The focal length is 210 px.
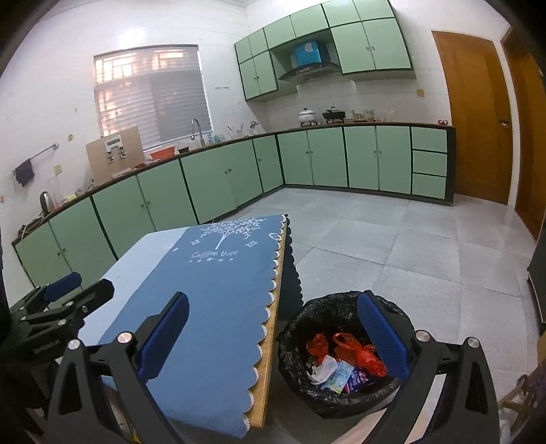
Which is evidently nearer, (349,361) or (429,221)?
(349,361)

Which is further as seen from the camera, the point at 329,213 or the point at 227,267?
the point at 329,213

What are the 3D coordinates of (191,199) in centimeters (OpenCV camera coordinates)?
(-78.5, -31.8, 189.7)

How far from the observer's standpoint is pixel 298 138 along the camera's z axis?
239.4 centimetres

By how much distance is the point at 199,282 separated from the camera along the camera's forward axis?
16.32 inches

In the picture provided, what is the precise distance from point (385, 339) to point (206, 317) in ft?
1.013

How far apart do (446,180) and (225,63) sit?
3.203m

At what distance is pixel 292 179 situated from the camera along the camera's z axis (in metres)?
2.754

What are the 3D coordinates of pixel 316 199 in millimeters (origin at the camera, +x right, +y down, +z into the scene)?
(475, -359, 2233)

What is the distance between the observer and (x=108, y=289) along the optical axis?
0.129 meters

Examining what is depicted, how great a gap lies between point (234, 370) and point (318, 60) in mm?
2885

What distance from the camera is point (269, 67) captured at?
2191 mm

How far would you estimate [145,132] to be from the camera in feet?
5.962

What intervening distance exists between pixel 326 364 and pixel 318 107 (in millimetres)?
2962

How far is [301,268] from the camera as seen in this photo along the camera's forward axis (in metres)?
1.224

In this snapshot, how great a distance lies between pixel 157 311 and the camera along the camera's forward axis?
0.344 meters

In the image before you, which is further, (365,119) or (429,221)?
(365,119)

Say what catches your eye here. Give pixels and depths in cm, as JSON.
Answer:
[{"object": "floor", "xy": [427, 256], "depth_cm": 104.5}]
